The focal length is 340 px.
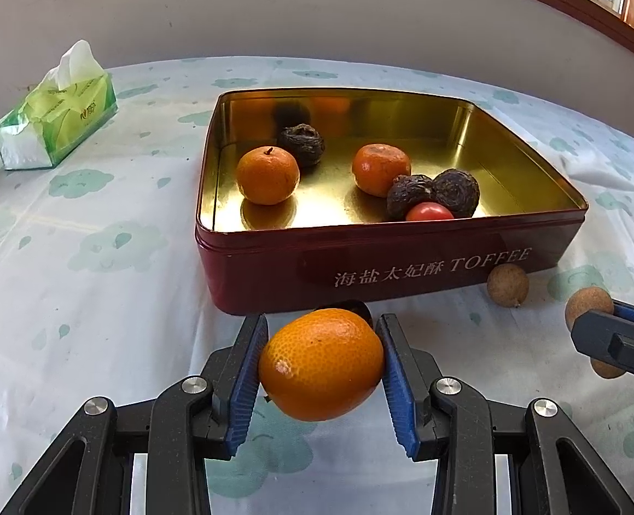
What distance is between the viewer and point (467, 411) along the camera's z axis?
0.070 metres

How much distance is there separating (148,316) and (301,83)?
0.377 m

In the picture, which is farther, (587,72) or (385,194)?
(587,72)

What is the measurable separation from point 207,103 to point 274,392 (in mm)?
357

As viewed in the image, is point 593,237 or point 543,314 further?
point 593,237

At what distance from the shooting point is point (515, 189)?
0.801ft

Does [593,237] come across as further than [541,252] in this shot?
Yes

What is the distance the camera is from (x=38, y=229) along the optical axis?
18.8cm

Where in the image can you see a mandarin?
[321, 364]

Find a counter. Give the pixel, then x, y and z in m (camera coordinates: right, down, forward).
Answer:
[45, 279], at (-0.169, 0.018, 0.159)

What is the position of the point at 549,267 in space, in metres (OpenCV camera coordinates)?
(0.162, 0.010, 0.194)

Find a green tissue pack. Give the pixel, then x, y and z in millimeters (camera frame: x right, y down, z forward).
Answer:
(58, 113), at (-253, -135, 233)

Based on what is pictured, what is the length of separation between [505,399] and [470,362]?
27 millimetres

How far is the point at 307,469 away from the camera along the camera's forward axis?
112 mm

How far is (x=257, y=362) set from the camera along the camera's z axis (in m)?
0.103

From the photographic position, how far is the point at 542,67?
1.829 feet

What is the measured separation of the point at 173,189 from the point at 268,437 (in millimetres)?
183

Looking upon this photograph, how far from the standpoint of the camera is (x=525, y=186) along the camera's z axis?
0.230 m

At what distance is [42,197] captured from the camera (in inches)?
8.43

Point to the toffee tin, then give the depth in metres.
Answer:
(373, 263), 0.149 metres

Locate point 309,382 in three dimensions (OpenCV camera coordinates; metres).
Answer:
(-0.002, 0.036, 0.092)

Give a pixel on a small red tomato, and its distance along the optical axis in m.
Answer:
(429, 211), 0.183 m
